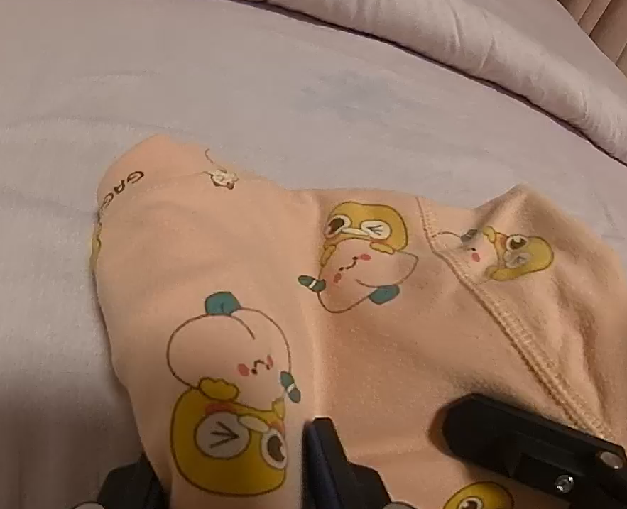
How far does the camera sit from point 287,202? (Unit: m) The z-distance from the camera to point 287,202 is 0.170 m.
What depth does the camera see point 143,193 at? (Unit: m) Point 143,193 appears at a camera distance of 0.146 m.
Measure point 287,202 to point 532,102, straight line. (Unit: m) A straight line from point 287,202 to point 532,102 would be 0.364 m long.
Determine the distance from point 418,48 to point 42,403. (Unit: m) The estimated distance from point 42,403 to point 418,48 is 0.376 m.
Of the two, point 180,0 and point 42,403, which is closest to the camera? Of point 180,0 and point 42,403, nearest the camera position is point 42,403.
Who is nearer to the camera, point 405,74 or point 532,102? In the comparison between point 405,74 and point 532,102, the closer to the camera is point 405,74.
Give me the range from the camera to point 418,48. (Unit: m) Judging by eye, point 418,48 is 0.350 m from the camera.
